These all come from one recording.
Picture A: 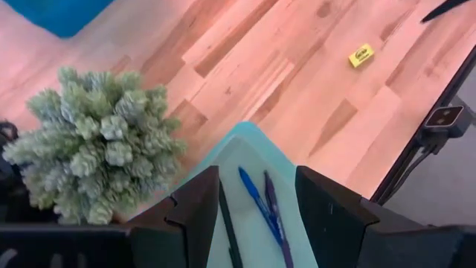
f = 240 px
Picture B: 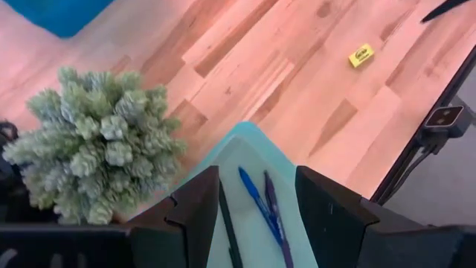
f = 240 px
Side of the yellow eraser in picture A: right.
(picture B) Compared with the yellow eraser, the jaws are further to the left in the image.
